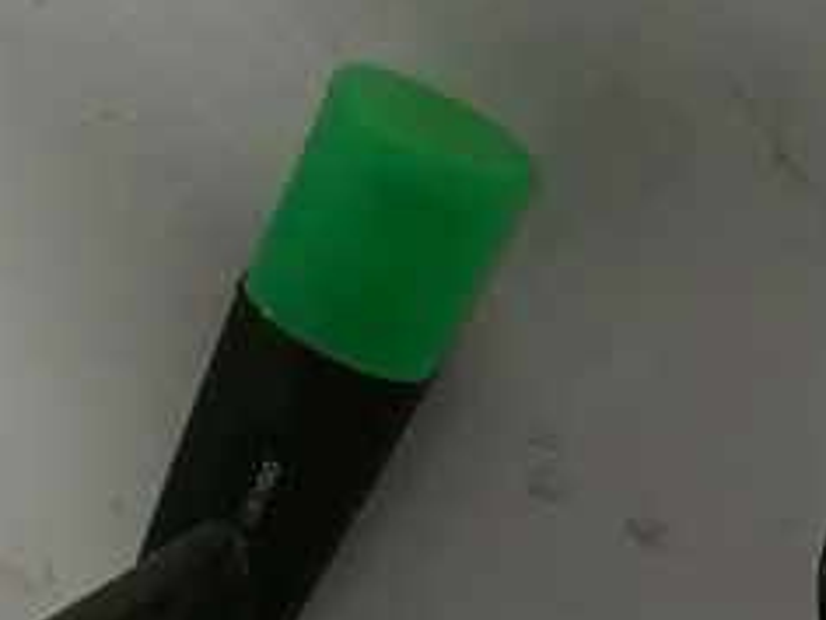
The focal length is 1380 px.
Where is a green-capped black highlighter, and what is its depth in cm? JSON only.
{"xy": [411, 187], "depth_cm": 15.9}
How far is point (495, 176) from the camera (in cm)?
16.2
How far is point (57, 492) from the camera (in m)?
0.211
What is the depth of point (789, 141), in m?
0.165
